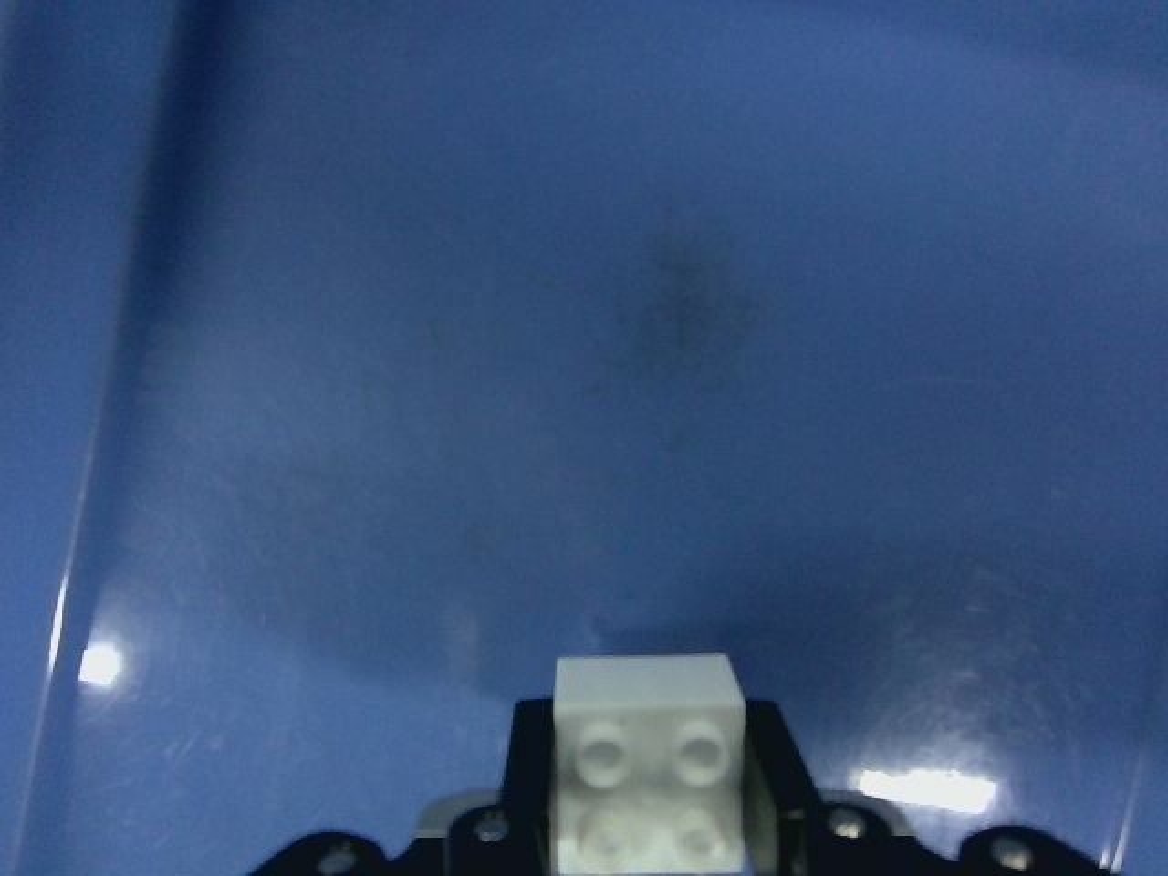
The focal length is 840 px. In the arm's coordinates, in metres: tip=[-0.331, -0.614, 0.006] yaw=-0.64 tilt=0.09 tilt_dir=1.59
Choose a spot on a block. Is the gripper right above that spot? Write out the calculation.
Block: at (646, 802)
Going straight down, the gripper lands at: (654, 744)
Offset right in the picture ≈ -0.002 m
Offset up in the picture ≈ -0.003 m
Picture right, in the arm's axes = (cos(yaw), sin(yaw)) = (cos(-0.64), sin(-0.64)) = (0.802, -0.597)
Picture up, in the arm's axes = (-sin(yaw), cos(yaw)) = (0.597, 0.802)
Move = offset right × picture right + offset up × picture up = -0.002 × (0.802, -0.597) + (-0.003) × (0.597, 0.802) = (-0.003, -0.001) m
Target = tip + move = (-0.331, -0.614) + (-0.003, -0.001) = (-0.334, -0.615) m
Distance to move = √((-0.003)² + (-0.001)²) = 0.003 m
Lined up (within 0.02 m)? 0.003 < 0.02, so yes
